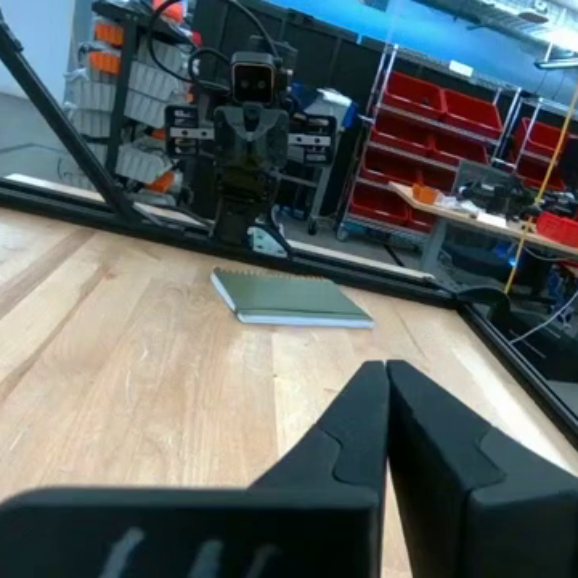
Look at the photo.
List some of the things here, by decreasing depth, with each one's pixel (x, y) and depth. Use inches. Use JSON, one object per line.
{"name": "red plastic bin", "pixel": [530, 172], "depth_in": 183.6}
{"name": "red plastic bin", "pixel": [543, 138], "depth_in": 183.0}
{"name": "red plastic bin", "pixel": [419, 220], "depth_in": 177.0}
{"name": "red plastic bin", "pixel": [366, 201], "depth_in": 175.6}
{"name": "red plastic bin", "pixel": [442, 180], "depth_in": 174.3}
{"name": "red plastic bin", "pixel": [450, 150], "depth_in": 172.7}
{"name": "red plastic bin", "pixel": [381, 167], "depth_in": 172.2}
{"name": "red plastic bin", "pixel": [463, 111], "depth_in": 170.8}
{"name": "red plastic bin", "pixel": [395, 132], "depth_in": 169.6}
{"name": "red plastic bin", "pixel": [405, 92], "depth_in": 167.0}
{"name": "green spiral notebook", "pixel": [256, 299], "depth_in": 23.6}

